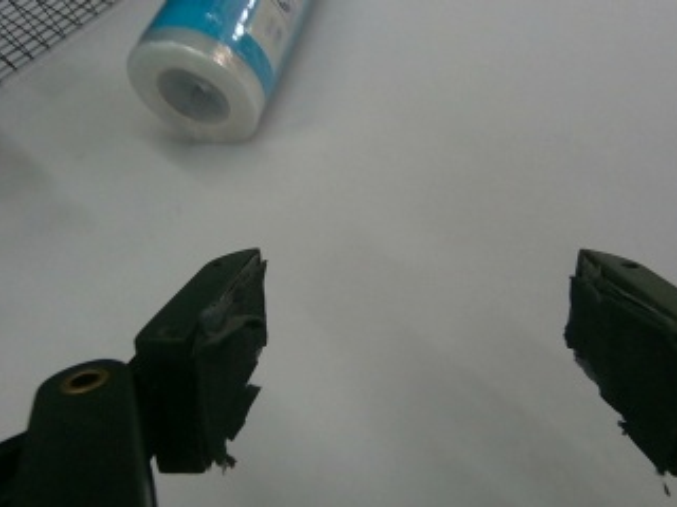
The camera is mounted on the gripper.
Can you tell if the point at column 606, row 317 is more than 5.3 inches away from the camera?
[A] Yes [B] No

[B]

In the actual world, the roll at pixel column 214, row 64 is how far from the basket at pixel column 5, row 36?
[A] 9.4 inches [B] 33.2 inches [C] 17.7 inches

[A]

how far the point at column 293, row 248 from the point at column 496, row 121
[A] 8.3 inches [B] 4.4 inches [C] 2.3 inches [D] 15.9 inches

[B]

Tell me if the basket at pixel column 5, row 36 is beyond 6.3 inches from the camera.
[A] No [B] Yes

[B]

How much extra depth does the point at column 37, row 246 have over the roll at pixel column 214, row 64?
[A] 1.5 inches [B] 2.3 inches

[A]

Is the camera closer to the point at column 174, row 360 than to the point at column 293, row 248?
[A] No [B] Yes

[B]

